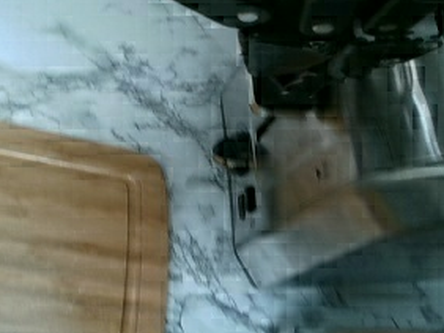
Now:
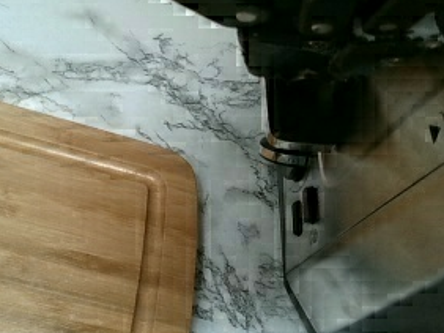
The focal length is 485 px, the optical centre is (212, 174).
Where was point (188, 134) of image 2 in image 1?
[153, 133]
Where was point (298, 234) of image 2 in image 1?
[242, 219]
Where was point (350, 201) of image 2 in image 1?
[276, 206]
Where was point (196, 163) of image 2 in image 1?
[162, 159]
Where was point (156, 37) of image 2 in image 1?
[121, 46]
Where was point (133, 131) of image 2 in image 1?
[109, 135]
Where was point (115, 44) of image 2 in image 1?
[87, 56]
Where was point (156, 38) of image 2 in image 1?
[121, 48]
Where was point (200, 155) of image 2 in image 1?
[165, 151]
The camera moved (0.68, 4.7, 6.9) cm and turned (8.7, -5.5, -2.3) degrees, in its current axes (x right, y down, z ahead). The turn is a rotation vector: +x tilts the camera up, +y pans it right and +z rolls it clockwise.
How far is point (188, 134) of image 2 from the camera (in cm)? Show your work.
Match in image 1: (153, 133)
Lens distortion: small
Corrected for the turn = (153, 133) rotated by (-8.7, 5.5, 2.3) degrees = (200, 205)
Parallax in y = 205 - 134 = 71 px
Pixels from centre = 205 - 174 = 31 px
Depth = (focal length * move down - pixels from centre * move ahead) / parallax = (485 * 4.7 - 31 * 6.9) / 71 = (2279.5 - 213.9) / 71 = 2065.6 / 71 = 29.1 cm
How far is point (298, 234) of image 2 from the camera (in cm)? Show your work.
Match in image 1: (242, 219)
Lens distortion: small
Corrected for the turn = (242, 219) rotated by (-8.7, 5.5, 2.3) degrees = (287, 298)
Parallax in y = 298 - 234 = 64 px
Pixels from centre = 298 - 174 = 124 px
Depth = (focal length * move down - pixels from centre * move ahead) / parallax = (485 * 4.7 - 124 * 6.9) / 64 = (2279.5 - 855.6) / 64 = 1423.9 / 64 = 22.2 cm
